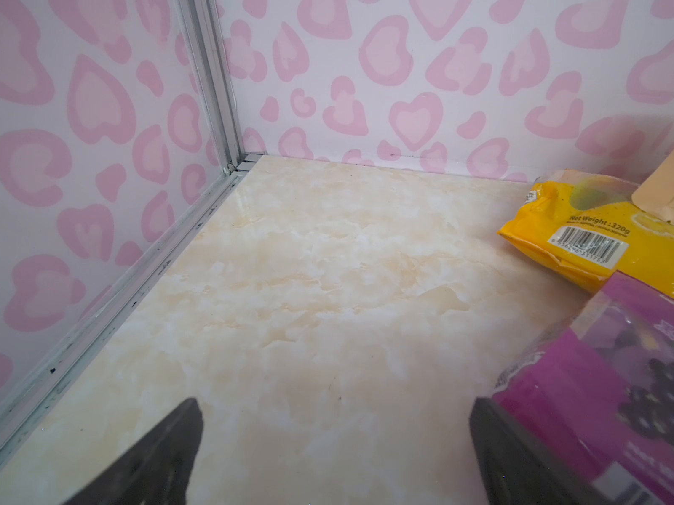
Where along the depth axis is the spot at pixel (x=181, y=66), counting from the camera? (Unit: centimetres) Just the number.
37.0

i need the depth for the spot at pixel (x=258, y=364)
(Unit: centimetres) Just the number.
21.3

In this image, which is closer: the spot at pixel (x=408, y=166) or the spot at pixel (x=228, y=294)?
spot at pixel (x=228, y=294)

